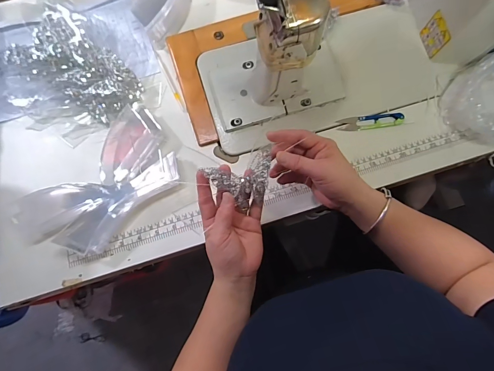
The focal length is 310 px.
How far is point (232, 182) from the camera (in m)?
0.383
